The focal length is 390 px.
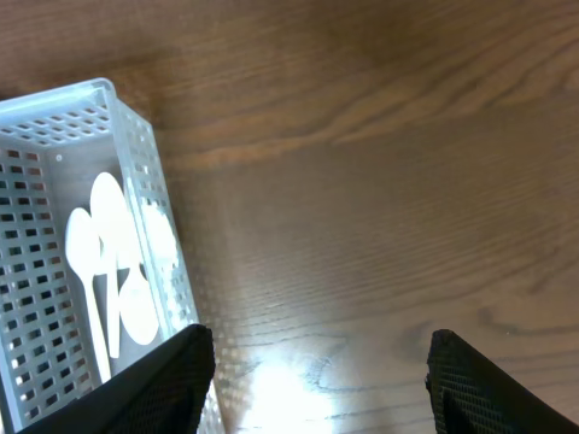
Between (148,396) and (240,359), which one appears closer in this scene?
(148,396)

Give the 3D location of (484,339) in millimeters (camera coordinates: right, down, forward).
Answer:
(183, 115, 353)

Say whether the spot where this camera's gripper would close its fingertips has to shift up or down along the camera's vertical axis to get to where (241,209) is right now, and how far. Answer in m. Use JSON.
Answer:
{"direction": "up", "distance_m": 0.042}

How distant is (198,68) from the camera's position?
0.368 m

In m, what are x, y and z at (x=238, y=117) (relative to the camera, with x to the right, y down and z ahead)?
(-0.046, -0.092, 0.367)

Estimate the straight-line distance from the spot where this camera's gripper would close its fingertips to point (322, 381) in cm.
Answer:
29.6

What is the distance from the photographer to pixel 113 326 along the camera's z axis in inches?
14.66

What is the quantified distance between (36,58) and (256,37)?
20.5cm

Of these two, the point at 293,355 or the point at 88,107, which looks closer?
the point at 88,107

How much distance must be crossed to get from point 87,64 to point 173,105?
3.50 inches

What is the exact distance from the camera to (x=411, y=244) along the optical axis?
0.357 m

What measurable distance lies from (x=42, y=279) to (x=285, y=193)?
0.722 ft

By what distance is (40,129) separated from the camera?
0.331 meters

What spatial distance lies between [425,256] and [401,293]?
41mm

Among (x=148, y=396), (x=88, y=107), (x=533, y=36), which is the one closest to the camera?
(x=148, y=396)

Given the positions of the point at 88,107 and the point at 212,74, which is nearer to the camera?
the point at 88,107

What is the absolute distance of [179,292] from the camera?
1.104 feet

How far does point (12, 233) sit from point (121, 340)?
13.0 cm

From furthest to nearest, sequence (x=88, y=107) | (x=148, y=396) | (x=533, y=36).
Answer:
(x=533, y=36), (x=88, y=107), (x=148, y=396)

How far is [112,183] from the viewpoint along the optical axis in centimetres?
35.9

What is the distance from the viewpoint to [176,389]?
0.081 meters

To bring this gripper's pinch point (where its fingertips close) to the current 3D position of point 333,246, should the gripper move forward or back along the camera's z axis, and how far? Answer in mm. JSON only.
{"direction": "forward", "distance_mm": 267}

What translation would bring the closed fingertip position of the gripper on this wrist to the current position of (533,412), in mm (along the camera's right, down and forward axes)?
(31, -4, -37)

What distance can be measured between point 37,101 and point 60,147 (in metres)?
0.096

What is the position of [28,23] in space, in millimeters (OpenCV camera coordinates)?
(-241, -180, 379)

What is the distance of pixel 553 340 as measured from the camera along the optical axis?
0.348m

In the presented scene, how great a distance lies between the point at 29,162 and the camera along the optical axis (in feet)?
1.172
